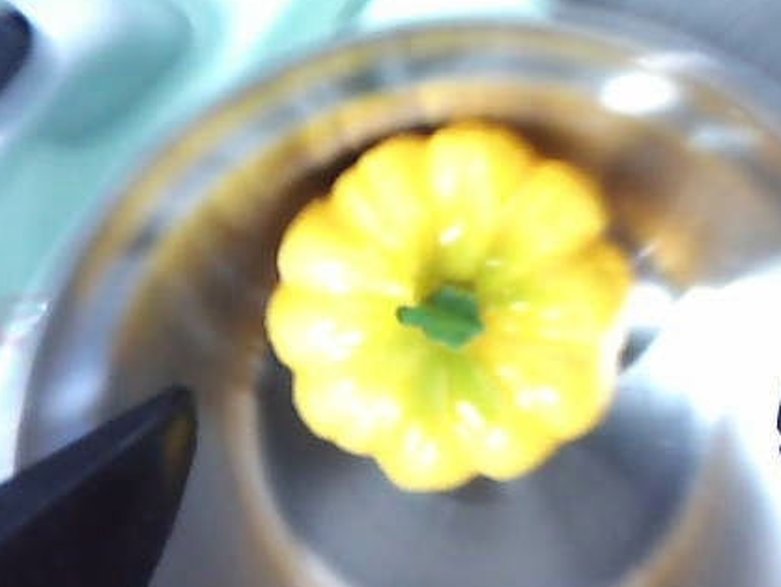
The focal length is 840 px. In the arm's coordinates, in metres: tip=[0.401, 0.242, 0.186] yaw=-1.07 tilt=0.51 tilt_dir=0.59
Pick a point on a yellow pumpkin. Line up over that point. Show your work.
Yellow pumpkin: pixel (447, 305)
Spot straight below the gripper: (498, 387)
Offset right in the image ≈ -0.010 m
Offset up in the image ≈ 0.016 m
Image right, in the arm's axes = (cos(yaw), sin(yaw)) = (cos(-1.07), sin(-1.07)) = (0.480, -0.877)
Image up, in the arm's axes = (-sin(yaw), cos(yaw)) = (0.877, 0.480)
Move = offset right × image right + offset up × image up = -0.010 × (0.480, -0.877) + 0.016 × (0.877, 0.480) = (0.009, 0.016) m
New position = tip + move = (0.401, 0.242) + (0.009, 0.016) = (0.410, 0.258) m
Length of the move = √(0.009² + 0.016²) = 0.018 m
Lined up before the move (within 0.02 m)? 0.018 < 0.02, so yes
